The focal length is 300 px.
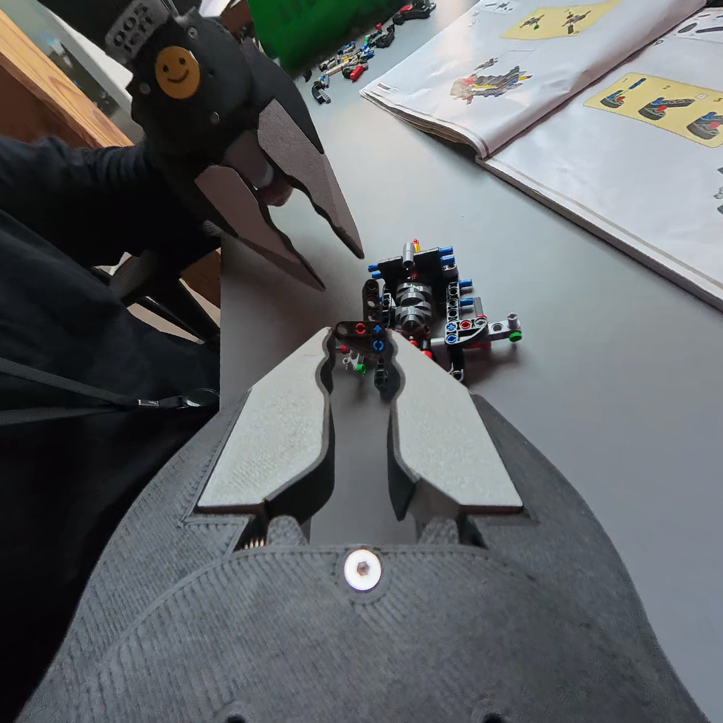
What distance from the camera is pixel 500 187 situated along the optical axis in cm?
24.1

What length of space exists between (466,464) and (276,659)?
51 millimetres

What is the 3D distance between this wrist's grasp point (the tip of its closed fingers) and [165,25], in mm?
201

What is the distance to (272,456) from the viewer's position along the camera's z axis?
74mm

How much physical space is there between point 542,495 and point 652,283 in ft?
0.574

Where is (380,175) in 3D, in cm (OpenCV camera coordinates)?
(1.9, -19.0, 31.0)

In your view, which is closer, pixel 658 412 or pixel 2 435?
pixel 658 412

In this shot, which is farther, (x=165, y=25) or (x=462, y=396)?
(x=165, y=25)

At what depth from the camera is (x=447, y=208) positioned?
0.833 ft

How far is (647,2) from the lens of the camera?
237 millimetres

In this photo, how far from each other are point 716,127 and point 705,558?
24.6 centimetres

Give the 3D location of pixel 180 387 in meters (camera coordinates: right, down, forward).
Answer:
(-0.179, 0.025, 0.299)

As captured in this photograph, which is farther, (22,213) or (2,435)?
(22,213)

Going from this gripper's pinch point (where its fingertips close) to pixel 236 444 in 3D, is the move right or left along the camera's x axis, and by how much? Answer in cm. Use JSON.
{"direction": "left", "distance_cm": 3.1}

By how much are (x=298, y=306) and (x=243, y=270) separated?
0.354 ft

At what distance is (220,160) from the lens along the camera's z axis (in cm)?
19.3

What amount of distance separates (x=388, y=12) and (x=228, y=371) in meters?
0.637

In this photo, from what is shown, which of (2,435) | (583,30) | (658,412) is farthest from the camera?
(583,30)

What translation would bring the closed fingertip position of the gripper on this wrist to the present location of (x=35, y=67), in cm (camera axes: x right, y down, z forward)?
(-73.9, -65.4, 53.6)

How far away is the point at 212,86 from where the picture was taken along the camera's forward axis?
0.572ft

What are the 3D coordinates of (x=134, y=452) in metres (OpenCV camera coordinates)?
(-0.187, 0.075, 0.251)

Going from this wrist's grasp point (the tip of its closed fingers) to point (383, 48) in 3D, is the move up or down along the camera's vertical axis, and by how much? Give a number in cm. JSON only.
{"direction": "up", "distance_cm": 43.9}

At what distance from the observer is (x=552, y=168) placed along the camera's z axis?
22.3 centimetres

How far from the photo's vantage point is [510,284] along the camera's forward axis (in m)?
0.201

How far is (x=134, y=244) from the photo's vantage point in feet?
1.288

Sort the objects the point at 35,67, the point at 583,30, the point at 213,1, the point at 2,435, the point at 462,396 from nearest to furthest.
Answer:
the point at 462,396 → the point at 2,435 → the point at 583,30 → the point at 213,1 → the point at 35,67
